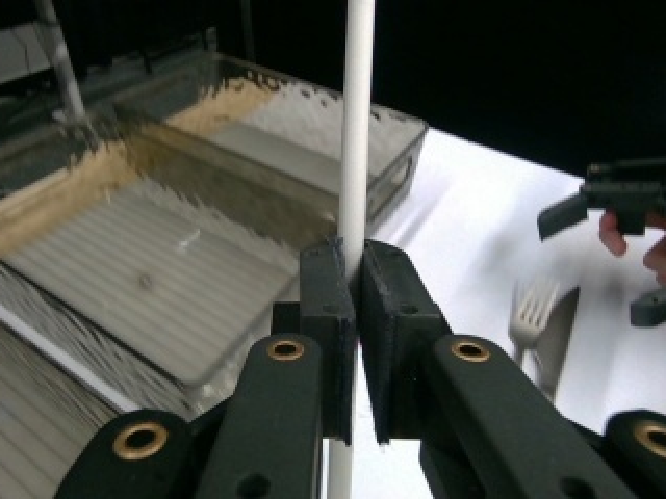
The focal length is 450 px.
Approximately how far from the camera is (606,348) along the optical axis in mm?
352

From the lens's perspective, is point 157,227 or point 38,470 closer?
point 38,470

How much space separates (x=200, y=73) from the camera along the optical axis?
49.6cm

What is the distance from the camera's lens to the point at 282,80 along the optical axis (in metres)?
0.486

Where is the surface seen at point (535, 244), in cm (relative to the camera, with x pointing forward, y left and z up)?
(43.2, -18.9, 0.5)

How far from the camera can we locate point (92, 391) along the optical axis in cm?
20.5

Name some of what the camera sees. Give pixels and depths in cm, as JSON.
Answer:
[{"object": "chopstick", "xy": [356, 125], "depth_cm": 11.5}]

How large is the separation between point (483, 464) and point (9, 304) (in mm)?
349

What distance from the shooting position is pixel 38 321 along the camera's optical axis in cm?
28.4

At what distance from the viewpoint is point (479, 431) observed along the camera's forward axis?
0.056 metres

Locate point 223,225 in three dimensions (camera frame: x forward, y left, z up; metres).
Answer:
(0.384, 0.094, 0.020)

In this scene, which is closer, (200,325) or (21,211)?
(200,325)

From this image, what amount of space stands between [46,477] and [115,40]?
2.409 metres

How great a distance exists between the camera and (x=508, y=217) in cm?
45.7

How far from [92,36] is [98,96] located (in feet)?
0.969

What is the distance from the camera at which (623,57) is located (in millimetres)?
828

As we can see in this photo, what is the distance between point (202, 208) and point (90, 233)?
3.97 inches

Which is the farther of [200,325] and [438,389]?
[200,325]
